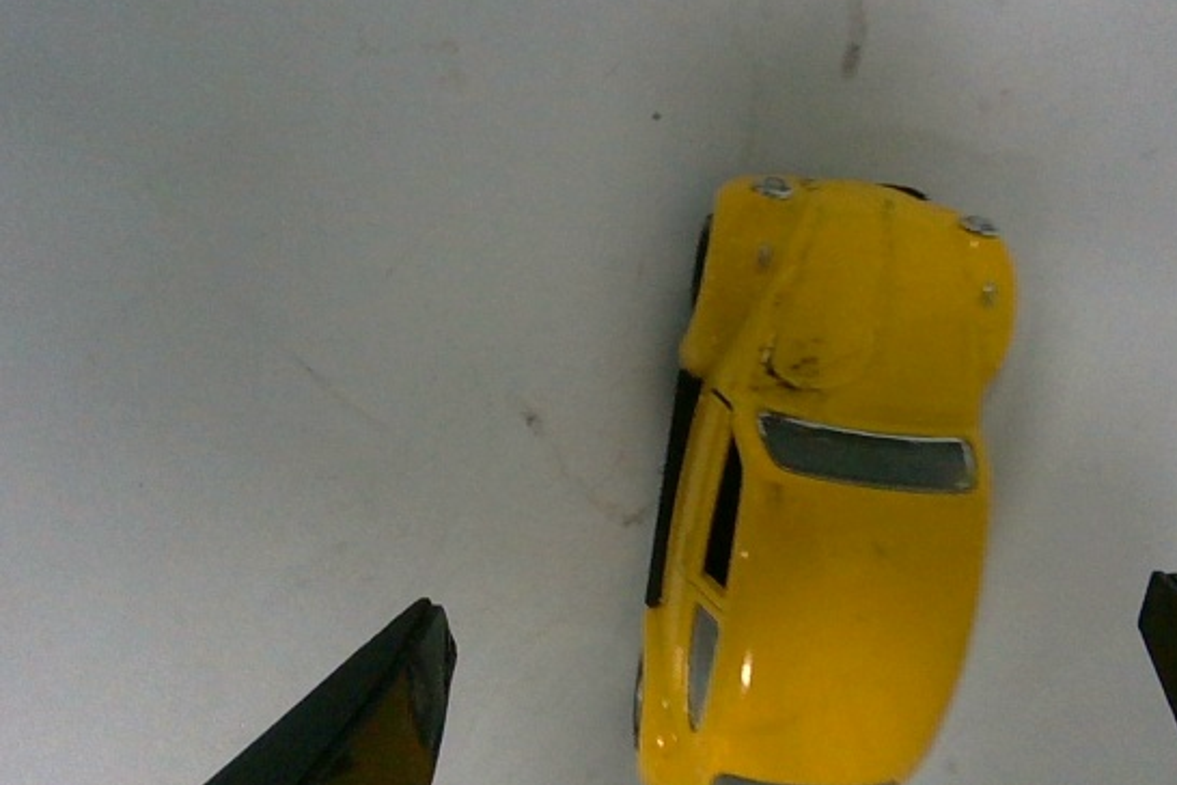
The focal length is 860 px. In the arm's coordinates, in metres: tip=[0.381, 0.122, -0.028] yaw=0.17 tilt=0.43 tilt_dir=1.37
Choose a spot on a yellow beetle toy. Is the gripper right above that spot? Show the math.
Yellow beetle toy: at (831, 512)
Going straight down, the gripper lands at: (755, 602)
Error right in the picture ≈ 0.009 m
Error up in the picture ≈ 0.011 m
Picture right, in the arm's axes = (cos(yaw), sin(yaw)) = (cos(0.17), sin(0.17)) = (0.986, 0.169)
Picture up, in the arm's axes = (-sin(yaw), cos(yaw)) = (-0.169, 0.986)
Move = error right × picture right + error up × picture up = 0.009 × (0.986, 0.169) + 0.011 × (-0.169, 0.986) = (0.007, 0.012) m
Goal = tip + move = (0.381, 0.122) + (0.007, 0.012) = (0.388, 0.134) m
Distance to move = √(0.007² + 0.012²) = 0.014 m
Lined up (within 0.02 m)? 0.014 < 0.02, so yes
